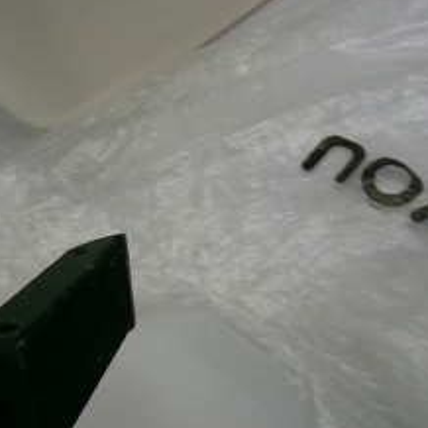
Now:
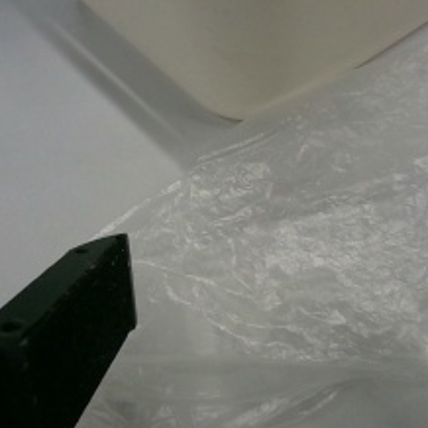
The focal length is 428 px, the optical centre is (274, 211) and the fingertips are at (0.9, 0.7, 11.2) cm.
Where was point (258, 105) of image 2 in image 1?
[64, 112]
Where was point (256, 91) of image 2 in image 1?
[55, 98]
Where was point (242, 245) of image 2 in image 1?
[48, 227]
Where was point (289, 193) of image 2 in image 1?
[89, 180]
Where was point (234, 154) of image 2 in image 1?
[41, 154]
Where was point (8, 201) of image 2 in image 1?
out of view
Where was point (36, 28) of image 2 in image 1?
out of view
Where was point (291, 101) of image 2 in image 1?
[93, 105]
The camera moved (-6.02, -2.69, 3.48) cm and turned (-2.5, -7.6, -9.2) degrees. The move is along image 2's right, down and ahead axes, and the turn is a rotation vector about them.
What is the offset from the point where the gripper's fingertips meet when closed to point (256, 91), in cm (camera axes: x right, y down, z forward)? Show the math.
Match in image 1: (55, 98)
Lens distortion: small
Corrected for the turn = (55, 98) rotated by (2.5, 7.6, 9.2) degrees = (141, 56)
Parallax in x = 141 − 256 = -115 px
Pixels from centre = 141 − 274 = -133 px
Depth = (focal length × move right − pixels from centre × move ahead) ÷ parallax = (428 × (-6.02) − (-133) × 3.48) ÷ (-115) = (-2576.56 − (-462.84)) ÷ (-115) = -2113.72 ÷ (-115) = 18.4 cm
Right of the camera = (x − centre x) × depth ÷ focal length = (256 − 274) × 18.4 ÷ 428 = -0.8 cm
Down from the camera = (y − centre y) × depth ÷ focal length = (91 − 211) × 18.4 ÷ 428 = -5.2 cm
Offset = (right, down, depth) − fingertips = (-0.8, -5.2, 18.4) − (0.9, 0.7, 11.2) = (-1.7, -5.9, 7.2) cm
Between the fingers? no
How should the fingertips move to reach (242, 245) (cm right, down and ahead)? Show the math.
Match in image 1: (48, 227)
Lens distortion: small
Corrected for the turn = (48, 227) rotated by (2.5, 7.6, 9.2) degrees = (118, 178)
Parallax in x = 118 − 242 = -124 px
Pixels from centre = 118 − 274 = -156 px
Depth = (focal length × move right − pixels from centre × move ahead) ÷ parallax = (428 × (-6.02) − (-156) × 3.48) ÷ (-124) = (-2576.56 − (-542.88)) ÷ (-124) = -2033.68 ÷ (-124) = 16.4 cm
Right of the camera = (x − centre x) × depth ÷ focal length = (242 − 274) × 16.4 ÷ 428 = -1.2 cm
Down from the camera = (y − centre y) × depth ÷ focal length = (245 − 211) × 16.4 ÷ 428 = 1.3 cm
Offset = (right, down, depth) − fingertips = (-1.2, 1.3, 16.4) − (0.9, 0.7, 11.2) = (-2.1, 0.6, 5.2) cm
Between the fingers? no
